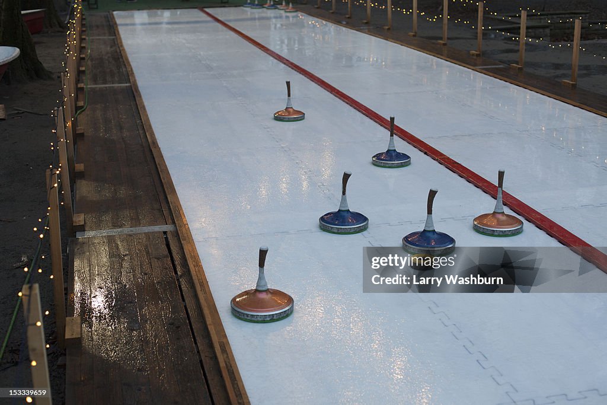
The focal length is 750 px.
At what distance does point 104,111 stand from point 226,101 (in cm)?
164

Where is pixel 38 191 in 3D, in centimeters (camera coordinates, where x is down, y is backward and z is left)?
(-11, -720, 254)

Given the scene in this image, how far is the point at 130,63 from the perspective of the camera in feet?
44.6

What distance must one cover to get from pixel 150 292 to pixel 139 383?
108cm

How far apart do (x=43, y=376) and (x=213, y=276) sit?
2546 millimetres

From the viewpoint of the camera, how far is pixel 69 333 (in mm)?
4215

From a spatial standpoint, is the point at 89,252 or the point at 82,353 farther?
the point at 89,252

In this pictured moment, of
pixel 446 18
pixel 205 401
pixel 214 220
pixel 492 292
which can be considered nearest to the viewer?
pixel 205 401

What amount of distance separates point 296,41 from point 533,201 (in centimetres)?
1056

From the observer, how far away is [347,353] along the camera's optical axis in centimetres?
412

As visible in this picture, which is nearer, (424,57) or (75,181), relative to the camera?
(75,181)

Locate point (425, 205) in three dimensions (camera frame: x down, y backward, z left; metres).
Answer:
(0.02, -6.31, -1.03)

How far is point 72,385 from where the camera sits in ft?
12.5

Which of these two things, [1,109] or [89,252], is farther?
[1,109]

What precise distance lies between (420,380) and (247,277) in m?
1.59

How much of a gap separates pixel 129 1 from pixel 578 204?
21.8 meters

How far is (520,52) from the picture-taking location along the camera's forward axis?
1237 cm

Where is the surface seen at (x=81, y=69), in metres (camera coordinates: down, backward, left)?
(-2.29, -12.89, 3.81)

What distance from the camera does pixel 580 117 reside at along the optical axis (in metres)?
9.24

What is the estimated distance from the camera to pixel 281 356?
13.5ft

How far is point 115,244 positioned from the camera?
5.61 m

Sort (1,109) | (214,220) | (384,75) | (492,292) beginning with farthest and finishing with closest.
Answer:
(384,75)
(1,109)
(214,220)
(492,292)

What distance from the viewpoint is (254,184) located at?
6.94 m
